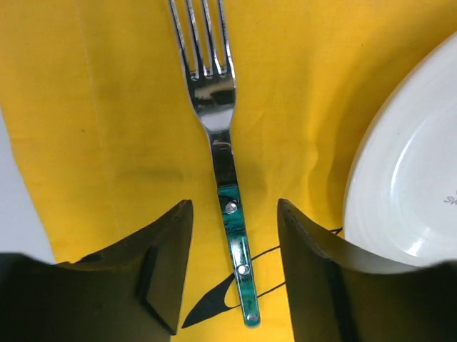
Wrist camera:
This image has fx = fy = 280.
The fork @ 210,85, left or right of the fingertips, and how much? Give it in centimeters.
1.2 centimetres left
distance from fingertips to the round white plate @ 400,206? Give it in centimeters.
10.5 centimetres
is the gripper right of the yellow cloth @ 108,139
yes
